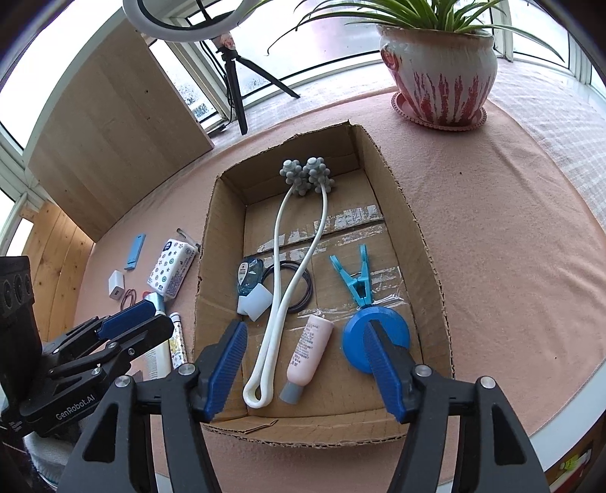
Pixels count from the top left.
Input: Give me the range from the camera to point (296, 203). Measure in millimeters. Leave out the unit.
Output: 259
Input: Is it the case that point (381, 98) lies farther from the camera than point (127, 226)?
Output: no
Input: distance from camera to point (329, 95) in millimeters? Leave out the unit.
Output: 380
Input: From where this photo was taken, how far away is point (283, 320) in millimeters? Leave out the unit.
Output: 194
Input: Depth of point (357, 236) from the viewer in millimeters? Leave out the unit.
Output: 217
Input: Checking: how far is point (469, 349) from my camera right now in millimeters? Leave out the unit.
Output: 142
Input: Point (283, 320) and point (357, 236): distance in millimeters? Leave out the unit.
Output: 103
